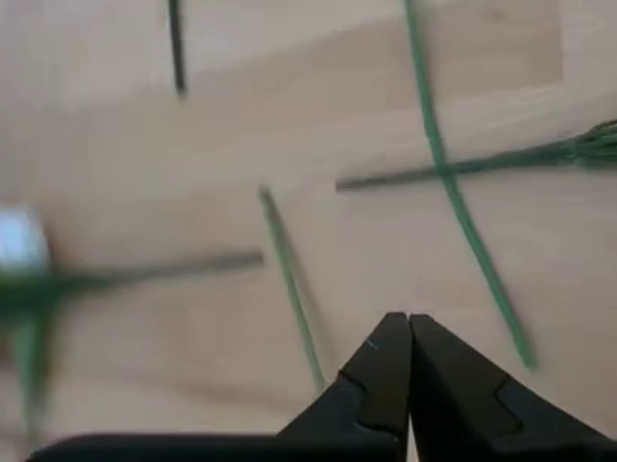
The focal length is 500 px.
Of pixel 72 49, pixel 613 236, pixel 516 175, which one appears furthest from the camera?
pixel 72 49

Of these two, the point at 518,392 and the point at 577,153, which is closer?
the point at 518,392

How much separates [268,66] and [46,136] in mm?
216

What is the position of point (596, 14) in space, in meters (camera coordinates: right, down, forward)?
(0.116, -0.087, 0.188)

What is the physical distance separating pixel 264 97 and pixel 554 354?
200 mm

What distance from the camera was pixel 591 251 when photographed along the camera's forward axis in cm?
18.1

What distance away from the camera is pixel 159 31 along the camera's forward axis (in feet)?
1.116

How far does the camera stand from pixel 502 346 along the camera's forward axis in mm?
197

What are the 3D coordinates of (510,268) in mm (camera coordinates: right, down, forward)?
(85, 16, 198)

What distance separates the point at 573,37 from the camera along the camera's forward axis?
192 millimetres

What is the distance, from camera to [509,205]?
0.658 feet

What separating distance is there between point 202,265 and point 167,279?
0.030 m

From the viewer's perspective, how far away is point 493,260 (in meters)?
0.202

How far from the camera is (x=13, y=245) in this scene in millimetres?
359

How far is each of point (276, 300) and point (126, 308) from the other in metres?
0.121

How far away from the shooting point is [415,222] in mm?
224

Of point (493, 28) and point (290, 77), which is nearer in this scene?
point (493, 28)

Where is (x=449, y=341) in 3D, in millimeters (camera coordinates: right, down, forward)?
(25, 20, 85)

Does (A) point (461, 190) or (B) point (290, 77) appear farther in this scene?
(B) point (290, 77)

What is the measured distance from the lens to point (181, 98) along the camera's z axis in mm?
321

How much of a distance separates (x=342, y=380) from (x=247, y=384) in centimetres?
21.2

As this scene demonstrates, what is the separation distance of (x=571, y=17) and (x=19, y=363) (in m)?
0.426

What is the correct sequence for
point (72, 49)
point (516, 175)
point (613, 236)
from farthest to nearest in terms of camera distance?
point (72, 49) > point (516, 175) > point (613, 236)
